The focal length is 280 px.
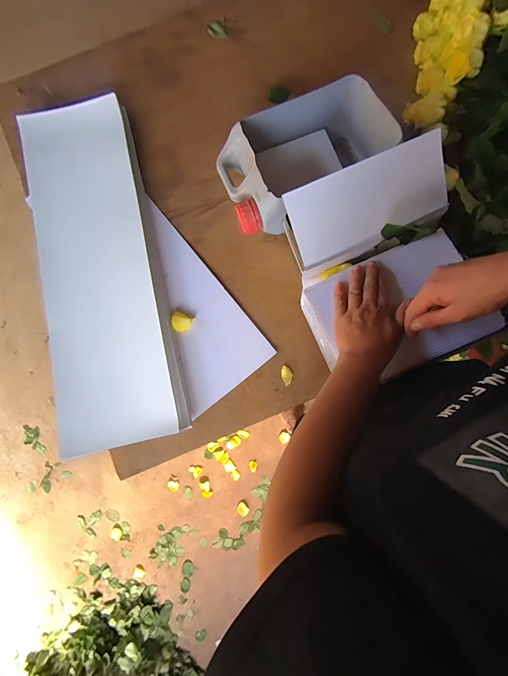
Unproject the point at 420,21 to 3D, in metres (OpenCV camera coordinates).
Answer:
(0.350, -0.665, 0.603)

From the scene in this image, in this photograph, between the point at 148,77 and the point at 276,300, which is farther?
the point at 148,77

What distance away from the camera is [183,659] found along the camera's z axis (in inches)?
43.98

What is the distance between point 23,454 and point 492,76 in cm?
191.7

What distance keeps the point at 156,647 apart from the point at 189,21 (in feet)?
6.671

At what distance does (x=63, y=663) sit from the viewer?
1086mm

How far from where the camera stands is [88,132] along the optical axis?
61.2 cm

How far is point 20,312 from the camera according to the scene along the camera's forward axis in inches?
56.06

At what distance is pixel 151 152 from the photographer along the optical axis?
620mm

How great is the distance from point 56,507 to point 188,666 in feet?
2.774

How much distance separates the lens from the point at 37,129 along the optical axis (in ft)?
1.955

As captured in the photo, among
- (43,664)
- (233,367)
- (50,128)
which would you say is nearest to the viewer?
(233,367)

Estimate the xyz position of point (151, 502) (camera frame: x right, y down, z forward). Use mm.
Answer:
(-445, 726, 1226)

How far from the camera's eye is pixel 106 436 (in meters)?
0.489

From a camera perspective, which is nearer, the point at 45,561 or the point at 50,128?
the point at 50,128

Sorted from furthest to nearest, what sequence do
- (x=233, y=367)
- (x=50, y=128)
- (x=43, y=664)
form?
(x=43, y=664), (x=50, y=128), (x=233, y=367)

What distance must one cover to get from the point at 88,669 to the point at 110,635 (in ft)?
0.328

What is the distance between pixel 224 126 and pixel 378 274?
0.524 meters

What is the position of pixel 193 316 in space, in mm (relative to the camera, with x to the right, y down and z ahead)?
(-119, -41, 561)

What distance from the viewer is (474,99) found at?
53.2cm

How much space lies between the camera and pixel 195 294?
0.565 meters

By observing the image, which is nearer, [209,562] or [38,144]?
[38,144]

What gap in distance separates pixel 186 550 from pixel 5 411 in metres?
1.034
